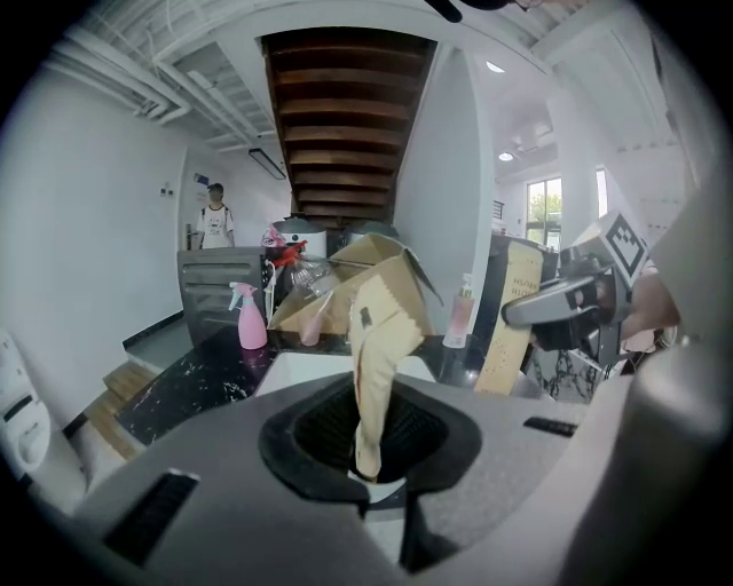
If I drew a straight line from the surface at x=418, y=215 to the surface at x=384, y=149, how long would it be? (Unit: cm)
87.4 cm
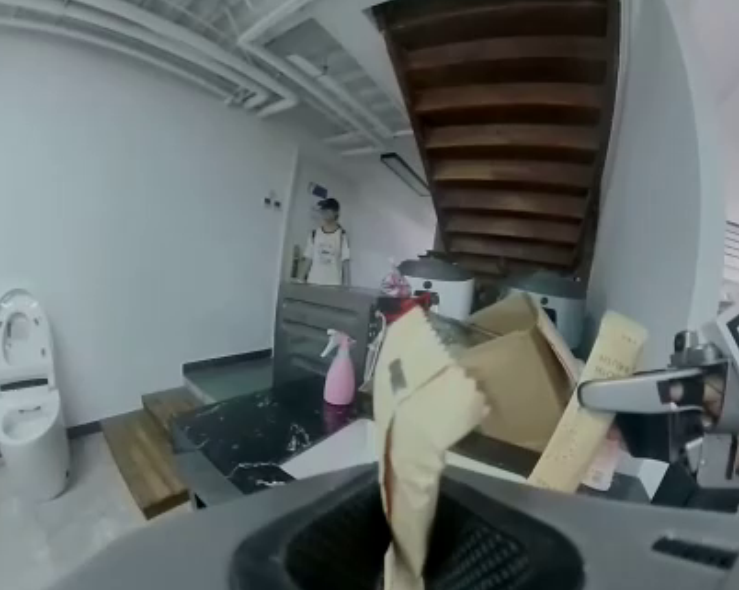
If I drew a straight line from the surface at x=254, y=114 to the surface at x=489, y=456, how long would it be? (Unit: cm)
295.4 cm
